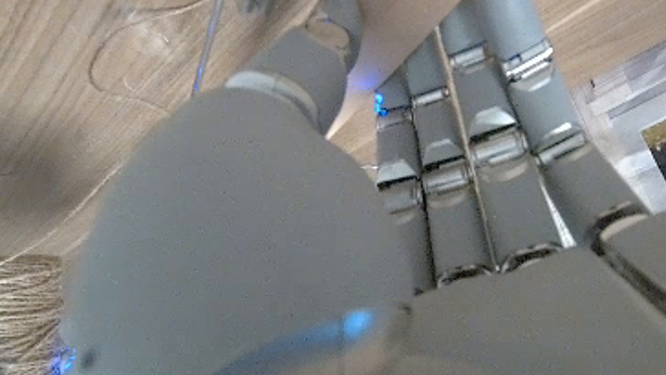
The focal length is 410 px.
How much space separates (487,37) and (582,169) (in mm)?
46

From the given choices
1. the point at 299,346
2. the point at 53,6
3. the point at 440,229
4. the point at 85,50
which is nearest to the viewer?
the point at 299,346

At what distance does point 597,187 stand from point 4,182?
1.555 ft

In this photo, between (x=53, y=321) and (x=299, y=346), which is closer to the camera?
(x=299, y=346)

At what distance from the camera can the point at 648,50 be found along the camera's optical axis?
0.444 m

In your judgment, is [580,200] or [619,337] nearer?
[619,337]

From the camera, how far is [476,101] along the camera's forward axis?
11.1 centimetres

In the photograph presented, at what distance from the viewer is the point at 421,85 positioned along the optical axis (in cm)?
13.4

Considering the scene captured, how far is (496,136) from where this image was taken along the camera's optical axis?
10.6 cm

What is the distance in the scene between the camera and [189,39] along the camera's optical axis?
28.9 centimetres

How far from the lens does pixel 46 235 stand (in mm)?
531

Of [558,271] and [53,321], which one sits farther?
[53,321]

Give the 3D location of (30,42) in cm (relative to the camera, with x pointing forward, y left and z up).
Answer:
(26.9, 17.8, 8.0)

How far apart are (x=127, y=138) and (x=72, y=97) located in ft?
0.212

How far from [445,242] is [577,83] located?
485 mm

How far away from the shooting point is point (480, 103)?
11.1 cm

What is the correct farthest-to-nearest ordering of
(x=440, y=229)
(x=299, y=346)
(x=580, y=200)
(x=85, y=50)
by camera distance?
(x=85, y=50)
(x=440, y=229)
(x=580, y=200)
(x=299, y=346)

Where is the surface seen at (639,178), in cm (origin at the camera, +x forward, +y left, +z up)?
(43.1, -35.7, 1.0)

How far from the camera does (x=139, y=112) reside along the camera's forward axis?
1.157ft

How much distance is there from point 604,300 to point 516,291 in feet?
0.042

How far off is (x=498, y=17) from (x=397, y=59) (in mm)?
35

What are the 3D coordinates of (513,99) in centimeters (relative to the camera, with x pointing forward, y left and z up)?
(10.7, -5.0, 2.2)

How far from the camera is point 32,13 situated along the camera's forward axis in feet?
0.820
